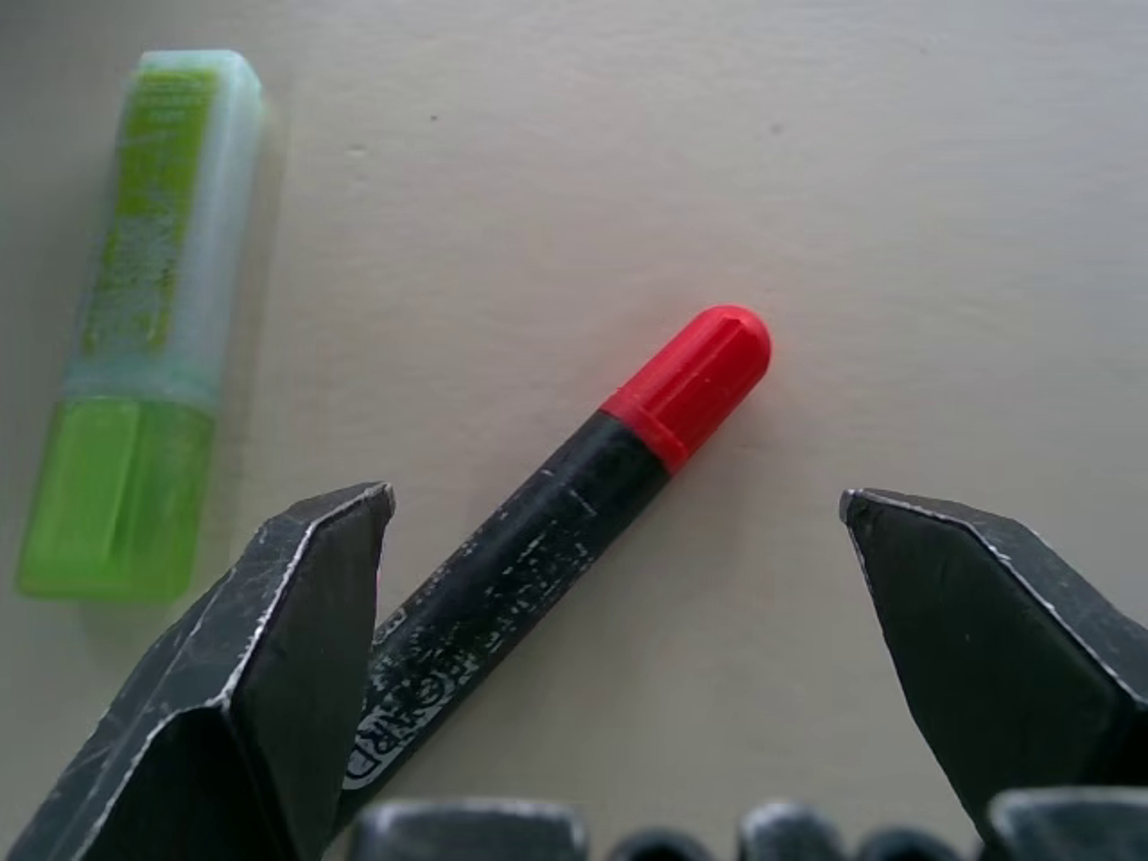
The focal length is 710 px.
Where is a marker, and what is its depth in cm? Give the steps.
Pixel: (485, 600)
Edges: (490, 518), (566, 590)
Apparent span = √((566 - 490)² + (590 - 518)²) = 105 px
Actual span ≈ 1.8 cm
Distance = focal length × actual span / apparent span = 710 × 1.8 / 105 = 12.2 cm
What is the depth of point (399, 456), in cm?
13.5
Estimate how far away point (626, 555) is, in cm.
13.1
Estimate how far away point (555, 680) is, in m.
0.126
